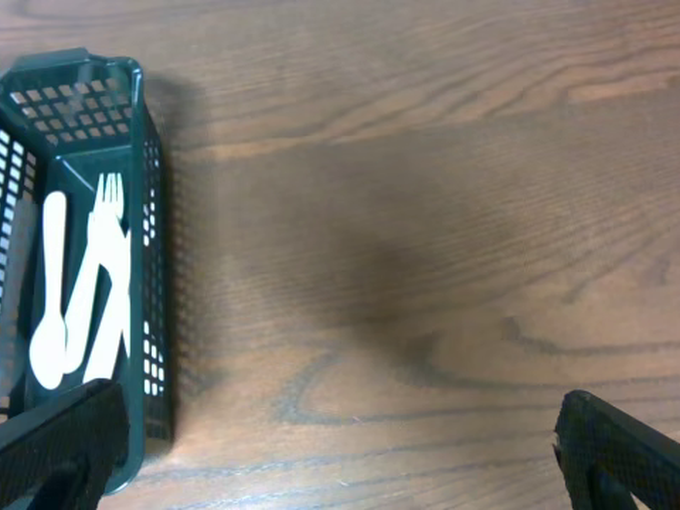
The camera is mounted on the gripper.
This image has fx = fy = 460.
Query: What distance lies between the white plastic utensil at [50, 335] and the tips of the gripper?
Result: About 315 mm.
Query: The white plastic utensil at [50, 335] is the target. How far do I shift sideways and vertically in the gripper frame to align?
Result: 209 mm left, 120 mm down.
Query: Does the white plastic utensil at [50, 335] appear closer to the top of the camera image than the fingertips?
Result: Yes.
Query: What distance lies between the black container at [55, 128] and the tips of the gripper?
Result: About 389 mm.
